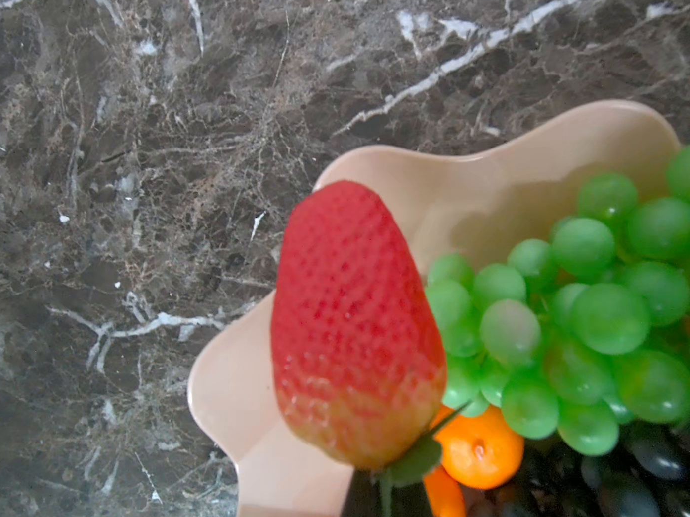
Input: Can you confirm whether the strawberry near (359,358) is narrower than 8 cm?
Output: Yes
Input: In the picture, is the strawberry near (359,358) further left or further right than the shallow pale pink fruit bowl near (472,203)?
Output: left
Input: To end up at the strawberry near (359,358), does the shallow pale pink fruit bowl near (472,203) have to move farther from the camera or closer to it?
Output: closer
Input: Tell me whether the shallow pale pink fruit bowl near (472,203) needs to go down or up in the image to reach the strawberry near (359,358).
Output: down
